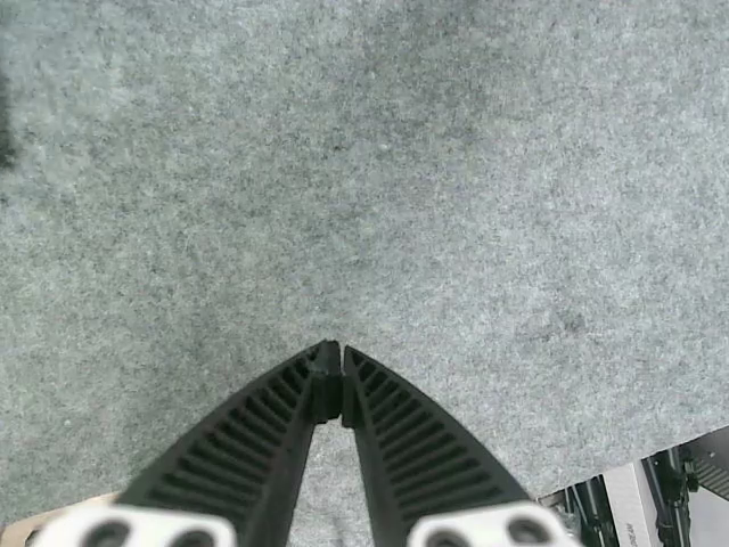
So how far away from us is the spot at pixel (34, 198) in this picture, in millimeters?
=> about 245 millimeters
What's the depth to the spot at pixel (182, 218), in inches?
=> about 10.2 inches
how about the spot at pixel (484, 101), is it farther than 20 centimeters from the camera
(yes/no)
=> yes
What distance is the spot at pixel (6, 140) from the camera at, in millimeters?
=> about 239 millimeters
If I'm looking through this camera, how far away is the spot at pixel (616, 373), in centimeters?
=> about 32.0 centimeters
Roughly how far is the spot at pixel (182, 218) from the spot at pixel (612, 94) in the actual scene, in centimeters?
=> about 24.8 centimeters
